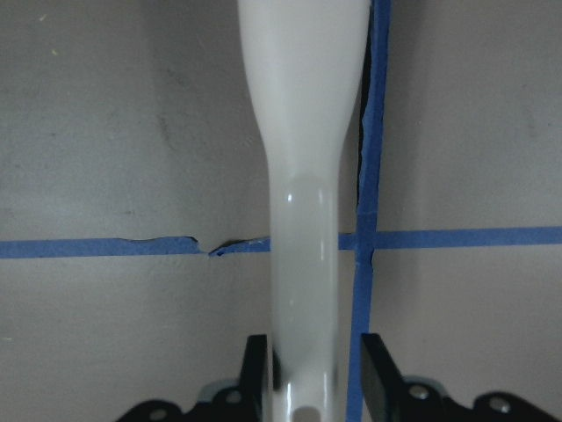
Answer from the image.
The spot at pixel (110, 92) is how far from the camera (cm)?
17.5 centimetres.
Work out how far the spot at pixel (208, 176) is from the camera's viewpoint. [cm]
19.0 centimetres.
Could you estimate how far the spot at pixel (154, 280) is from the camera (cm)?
21.2 centimetres.
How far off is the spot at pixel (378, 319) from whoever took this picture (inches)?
8.8 inches.
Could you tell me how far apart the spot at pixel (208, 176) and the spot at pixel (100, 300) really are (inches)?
3.7 inches.
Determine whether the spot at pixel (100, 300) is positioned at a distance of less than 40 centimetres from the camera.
Yes.
